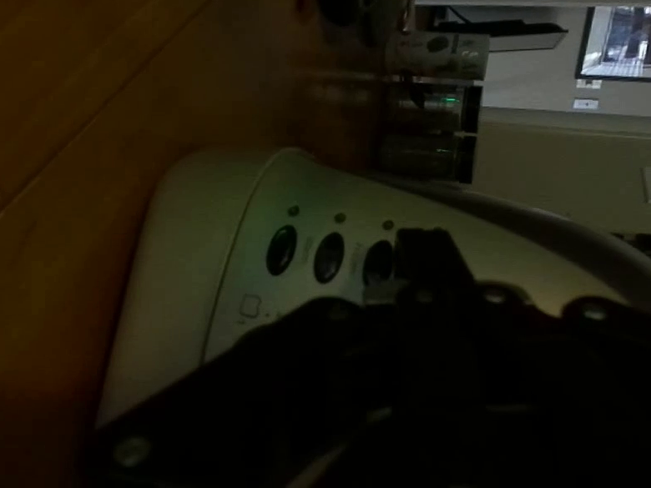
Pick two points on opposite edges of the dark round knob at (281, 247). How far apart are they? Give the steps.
True size ≈ 1.7 cm
Opposite edges: (274, 275), (288, 225)
Size in the image = √((288 - 274)² + (275 - 225)²) = 52 px
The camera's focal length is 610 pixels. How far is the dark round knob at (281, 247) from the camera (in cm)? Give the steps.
Distance = focal length · true size / size in the image = 610 · 1.7 / 52 = 19.9 cm
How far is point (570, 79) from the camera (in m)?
2.83
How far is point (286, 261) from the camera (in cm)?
19.1
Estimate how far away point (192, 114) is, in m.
0.25
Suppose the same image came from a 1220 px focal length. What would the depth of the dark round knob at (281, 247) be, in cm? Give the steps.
Distance = focal length · true size / size in the image = 1220 · 1.7 / 52 = 39.9 cm
